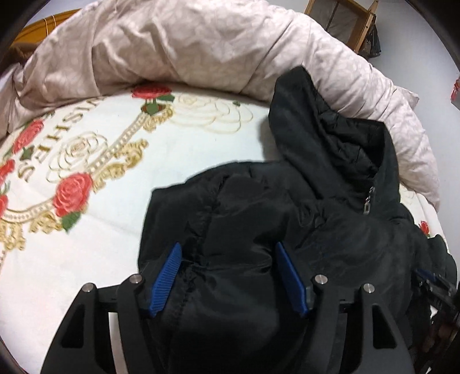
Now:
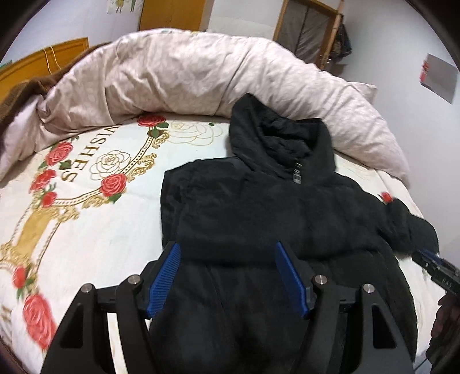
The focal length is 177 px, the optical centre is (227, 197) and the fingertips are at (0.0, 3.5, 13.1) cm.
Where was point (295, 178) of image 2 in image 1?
[366, 209]
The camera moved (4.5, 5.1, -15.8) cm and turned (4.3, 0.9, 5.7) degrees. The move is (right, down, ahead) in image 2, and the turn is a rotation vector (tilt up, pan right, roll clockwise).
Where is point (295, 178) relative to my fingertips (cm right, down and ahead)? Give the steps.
Match in image 1: (366, 209)
Lens distortion: too large to triangulate
Depth: about 34.6 cm
Right of the camera: about 14.0 cm
Down from the camera: about -3.9 cm
From the fingertips = (right, down, depth) - fingertips = (14.0, -3.9, 34.6) - (0.0, 3.5, 13.1) = (14.0, -7.4, 21.5) cm
Between the fingers? no
